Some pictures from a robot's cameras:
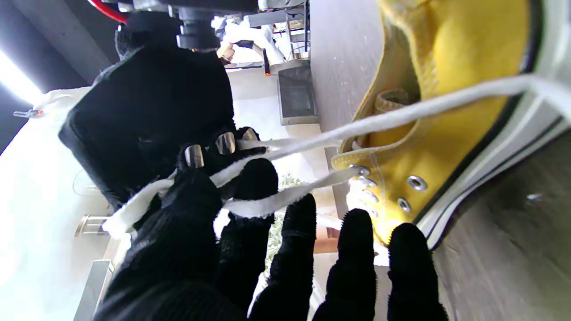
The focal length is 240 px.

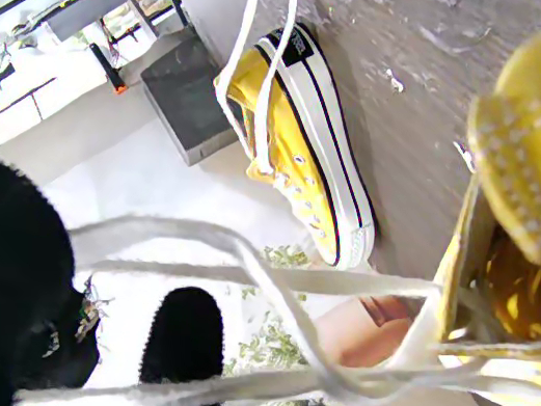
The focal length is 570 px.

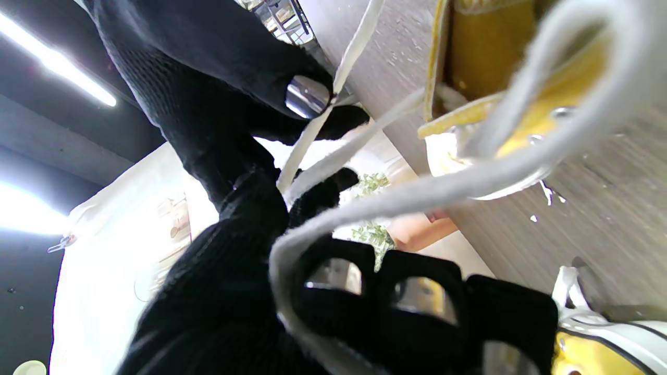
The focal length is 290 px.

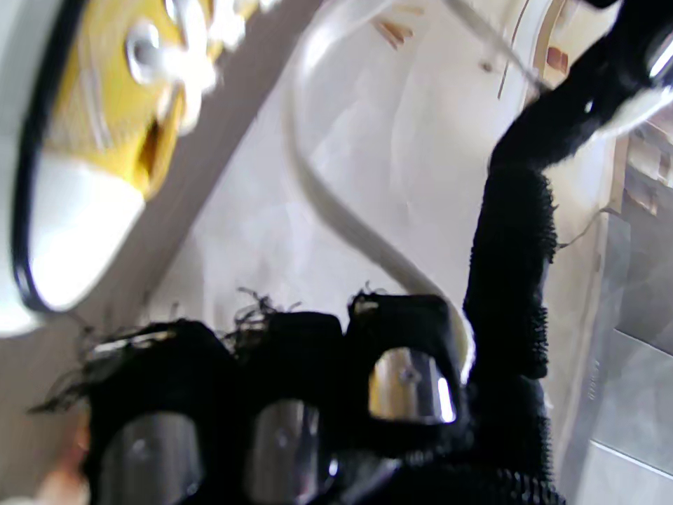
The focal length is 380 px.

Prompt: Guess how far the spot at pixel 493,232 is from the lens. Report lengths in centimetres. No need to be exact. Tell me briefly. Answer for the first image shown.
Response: 12cm, roughly.

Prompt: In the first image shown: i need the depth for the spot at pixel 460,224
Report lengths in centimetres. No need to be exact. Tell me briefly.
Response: Looks like 14cm.

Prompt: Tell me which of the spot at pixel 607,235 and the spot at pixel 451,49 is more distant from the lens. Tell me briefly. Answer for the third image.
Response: The spot at pixel 607,235 is further.

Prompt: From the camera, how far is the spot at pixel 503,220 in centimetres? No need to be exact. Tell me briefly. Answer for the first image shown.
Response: 11cm, roughly.

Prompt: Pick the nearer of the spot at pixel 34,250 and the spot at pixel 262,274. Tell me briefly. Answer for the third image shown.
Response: The spot at pixel 262,274, it seems.

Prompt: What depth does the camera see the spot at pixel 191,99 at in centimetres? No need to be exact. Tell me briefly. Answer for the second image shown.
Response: 86cm or so.

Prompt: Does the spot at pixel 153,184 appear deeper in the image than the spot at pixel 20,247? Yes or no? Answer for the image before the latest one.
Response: No.

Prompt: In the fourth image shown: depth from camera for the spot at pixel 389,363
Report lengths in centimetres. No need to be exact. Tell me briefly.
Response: Maybe 8cm.

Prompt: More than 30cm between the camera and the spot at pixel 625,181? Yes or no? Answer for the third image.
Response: No.

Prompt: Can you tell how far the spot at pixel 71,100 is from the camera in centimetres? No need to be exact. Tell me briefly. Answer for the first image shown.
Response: Its depth is about 83cm.

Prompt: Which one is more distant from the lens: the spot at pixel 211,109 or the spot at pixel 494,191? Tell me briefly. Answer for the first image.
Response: The spot at pixel 211,109 is farther.

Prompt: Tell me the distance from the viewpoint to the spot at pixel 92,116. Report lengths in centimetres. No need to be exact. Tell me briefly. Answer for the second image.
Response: The camera is 90cm from the spot at pixel 92,116.

